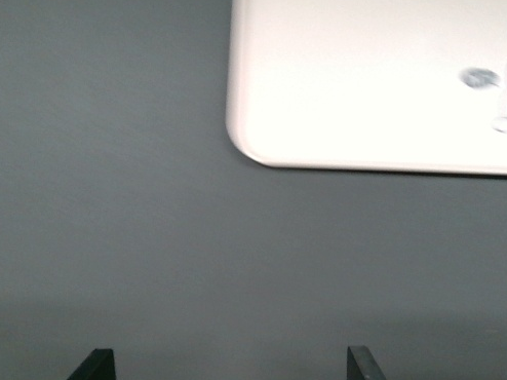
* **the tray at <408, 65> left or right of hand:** right
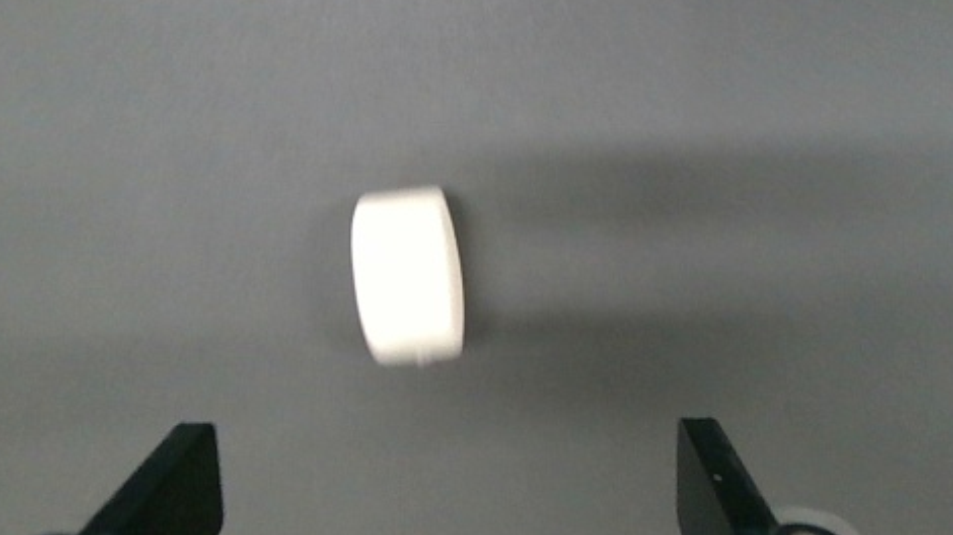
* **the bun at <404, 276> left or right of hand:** left
